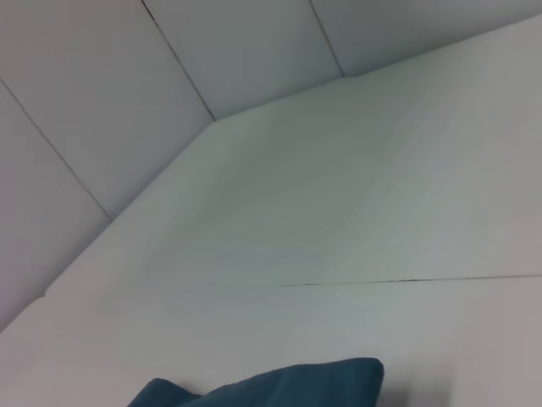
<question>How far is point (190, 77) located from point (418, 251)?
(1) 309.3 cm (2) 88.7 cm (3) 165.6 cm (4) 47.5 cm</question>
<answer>2</answer>
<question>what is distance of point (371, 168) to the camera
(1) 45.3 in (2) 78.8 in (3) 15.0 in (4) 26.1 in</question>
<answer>4</answer>
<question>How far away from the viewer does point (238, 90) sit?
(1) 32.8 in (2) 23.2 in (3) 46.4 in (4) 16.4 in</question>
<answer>3</answer>
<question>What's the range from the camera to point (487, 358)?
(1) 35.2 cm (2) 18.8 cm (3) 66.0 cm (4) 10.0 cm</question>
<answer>1</answer>
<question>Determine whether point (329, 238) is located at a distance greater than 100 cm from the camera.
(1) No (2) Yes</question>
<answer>1</answer>
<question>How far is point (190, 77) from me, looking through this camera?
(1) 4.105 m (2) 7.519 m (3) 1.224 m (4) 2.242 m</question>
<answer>3</answer>
